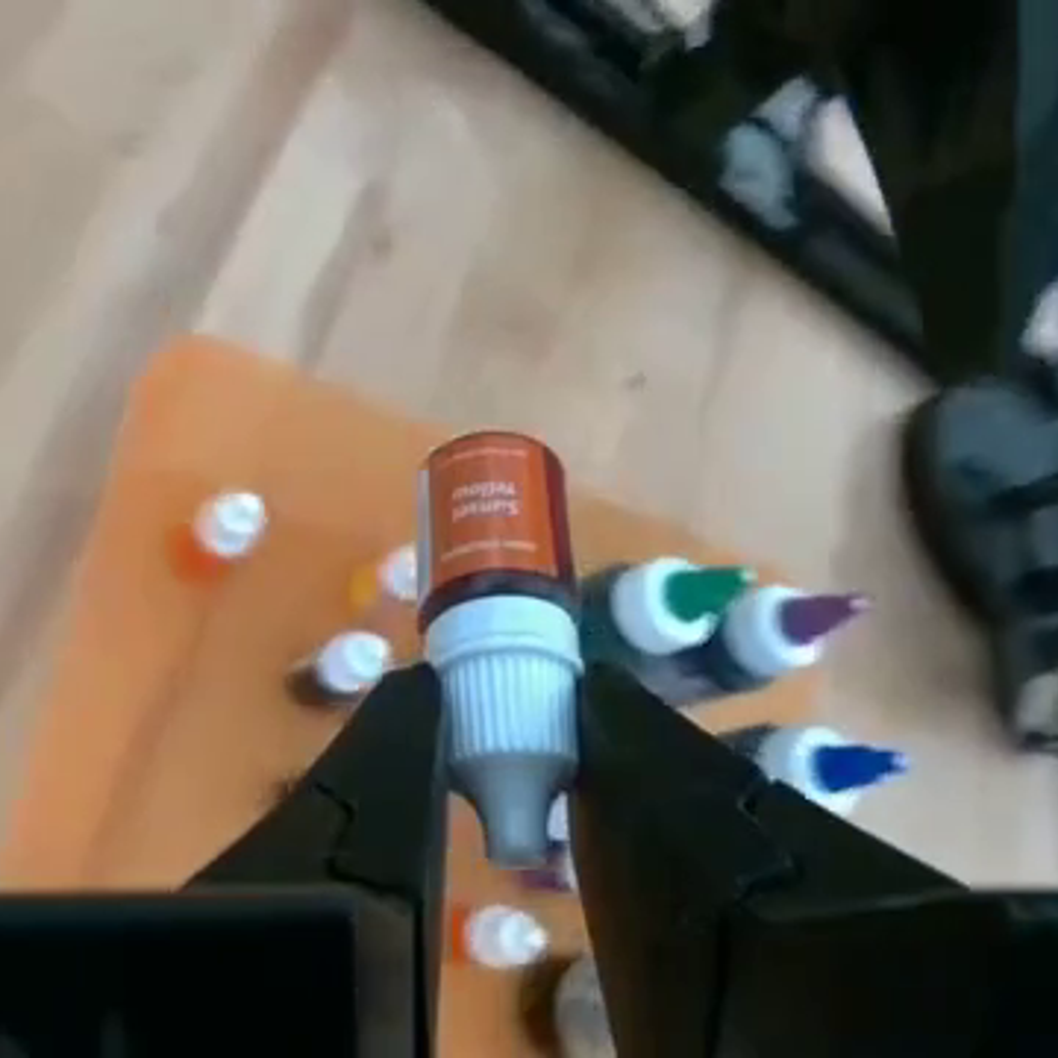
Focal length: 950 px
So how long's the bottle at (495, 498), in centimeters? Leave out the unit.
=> 4.4
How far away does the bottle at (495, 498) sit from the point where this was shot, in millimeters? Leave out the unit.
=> 98
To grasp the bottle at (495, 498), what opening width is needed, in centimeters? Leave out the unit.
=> 1.5
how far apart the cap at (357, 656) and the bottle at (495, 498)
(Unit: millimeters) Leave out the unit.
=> 185
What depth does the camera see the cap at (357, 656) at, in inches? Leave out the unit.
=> 10.9
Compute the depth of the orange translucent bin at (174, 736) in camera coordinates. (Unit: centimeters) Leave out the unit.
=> 28.3
